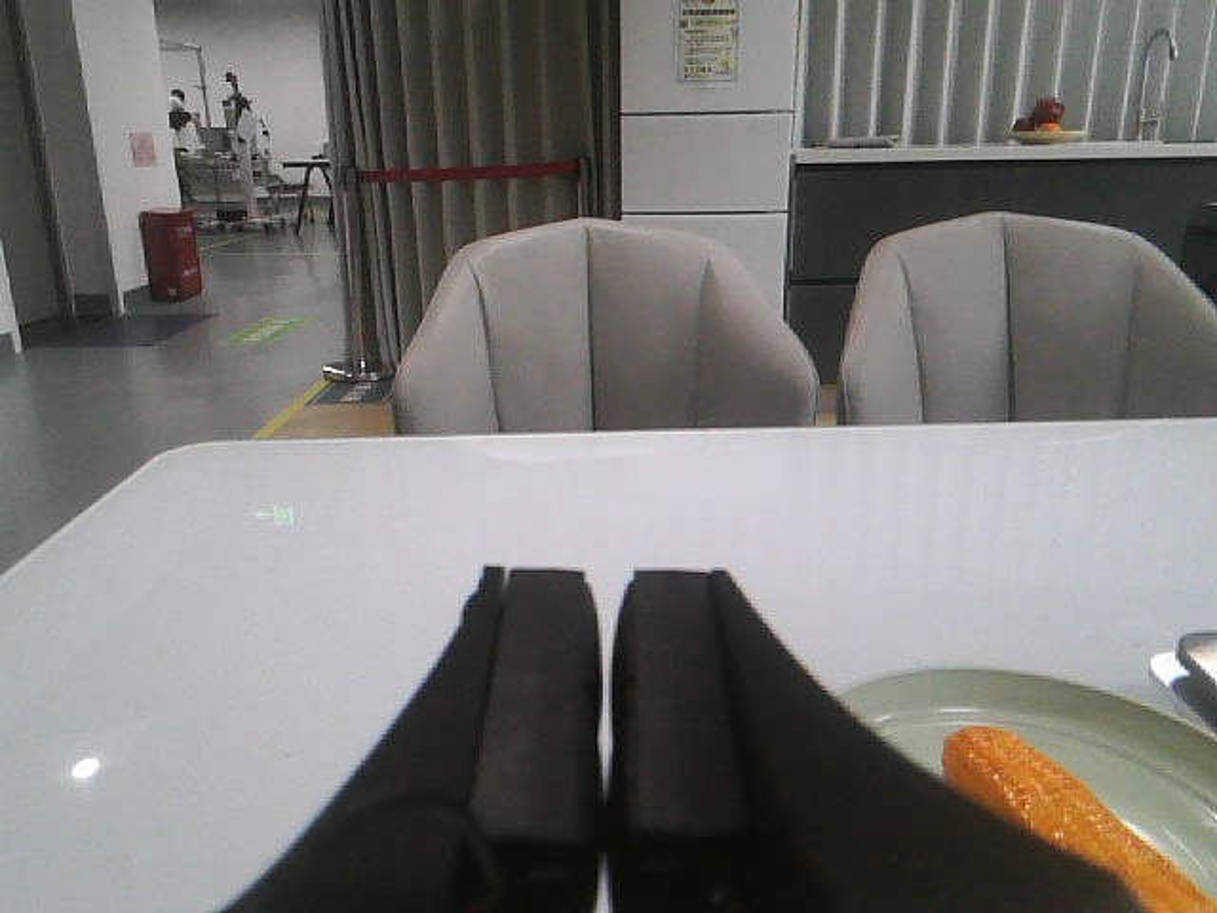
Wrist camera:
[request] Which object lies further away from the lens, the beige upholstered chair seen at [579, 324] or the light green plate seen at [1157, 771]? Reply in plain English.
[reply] The beige upholstered chair.
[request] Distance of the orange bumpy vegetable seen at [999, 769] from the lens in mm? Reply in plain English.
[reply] The depth is 358 millimetres.
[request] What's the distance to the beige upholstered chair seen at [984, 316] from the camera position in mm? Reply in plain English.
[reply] It's 1178 millimetres away.
